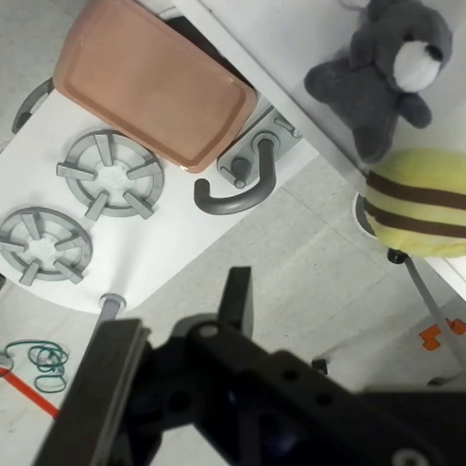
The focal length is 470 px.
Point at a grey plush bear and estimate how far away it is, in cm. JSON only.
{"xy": [368, 83], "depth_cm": 20.1}
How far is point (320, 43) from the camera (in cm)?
21.7
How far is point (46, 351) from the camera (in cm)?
150.6
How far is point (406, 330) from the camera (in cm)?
147.8
